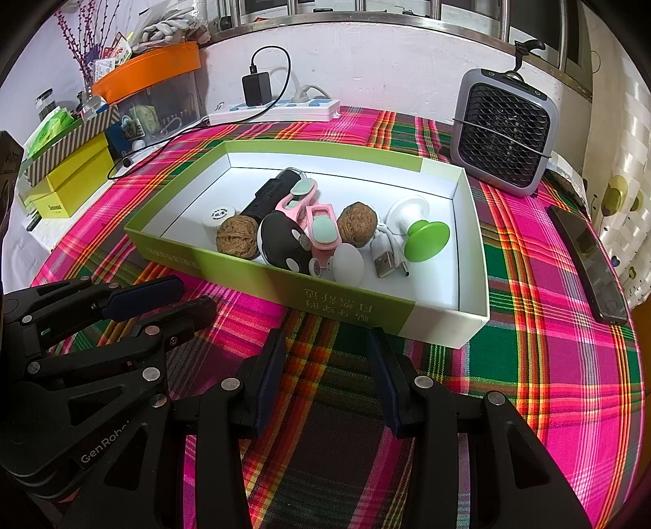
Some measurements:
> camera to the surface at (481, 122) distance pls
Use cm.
About 18.5 cm.
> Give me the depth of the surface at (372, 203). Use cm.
About 19.5 cm.
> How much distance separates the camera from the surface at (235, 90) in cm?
About 43.7 cm.
